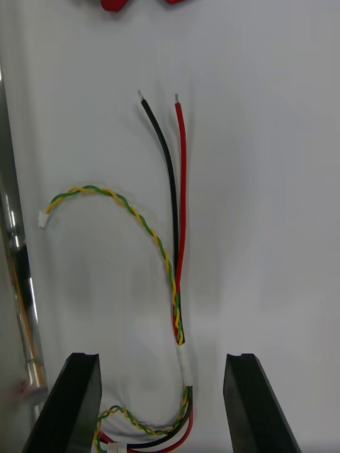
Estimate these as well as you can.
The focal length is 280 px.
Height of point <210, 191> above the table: 0 millimeters
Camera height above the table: 109 millimeters
